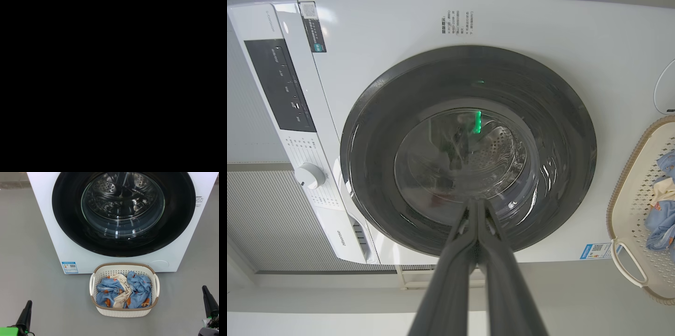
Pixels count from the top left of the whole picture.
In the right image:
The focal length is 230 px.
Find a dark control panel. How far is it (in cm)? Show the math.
Location: (277, 84)
Endpoints: (263, 39), (299, 131)
Apparent span = √((299 - 263)² + (131 - 39)²) = 99 px
True span ≈ 14.6 cm
Depth = focal length × true span / apparent span = 230 × 14.6 / 99 = 33.9 cm
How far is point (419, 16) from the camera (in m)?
0.316
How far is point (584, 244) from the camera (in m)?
0.621
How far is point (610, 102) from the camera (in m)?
0.399
